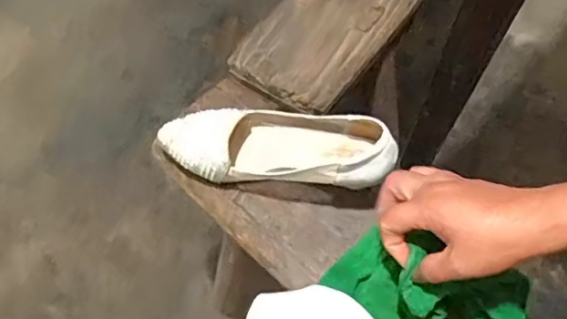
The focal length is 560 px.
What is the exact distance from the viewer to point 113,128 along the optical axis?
3.813 feet

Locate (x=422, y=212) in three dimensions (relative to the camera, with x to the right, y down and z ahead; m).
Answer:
(0.107, 0.041, 0.436)

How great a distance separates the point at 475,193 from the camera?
43.2 cm

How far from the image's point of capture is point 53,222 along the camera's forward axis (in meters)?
1.09

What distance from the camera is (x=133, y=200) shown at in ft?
3.63

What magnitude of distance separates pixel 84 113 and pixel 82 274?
13.28 inches

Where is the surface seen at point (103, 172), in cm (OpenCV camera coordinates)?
(-36.2, 2.7, 113.6)

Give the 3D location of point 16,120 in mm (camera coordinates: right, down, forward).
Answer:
(-557, -81, 1178)

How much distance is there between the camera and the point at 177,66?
1.16m

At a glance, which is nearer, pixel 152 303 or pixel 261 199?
pixel 261 199

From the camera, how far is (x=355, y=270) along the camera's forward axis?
546 mm

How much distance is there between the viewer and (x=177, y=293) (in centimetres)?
102.7

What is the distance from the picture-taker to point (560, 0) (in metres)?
1.18

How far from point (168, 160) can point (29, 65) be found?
74.7 cm

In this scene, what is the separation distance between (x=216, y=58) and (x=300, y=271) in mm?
701

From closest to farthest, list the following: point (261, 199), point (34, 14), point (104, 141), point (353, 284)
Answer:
point (353, 284)
point (261, 199)
point (104, 141)
point (34, 14)

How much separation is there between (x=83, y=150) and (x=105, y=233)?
186 millimetres

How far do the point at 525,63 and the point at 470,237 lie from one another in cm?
99.9

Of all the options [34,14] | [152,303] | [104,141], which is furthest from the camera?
[34,14]

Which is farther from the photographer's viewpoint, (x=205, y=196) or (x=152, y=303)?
(x=152, y=303)

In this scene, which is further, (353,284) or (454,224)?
(353,284)

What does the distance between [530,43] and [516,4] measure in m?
0.73

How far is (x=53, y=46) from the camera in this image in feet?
3.98
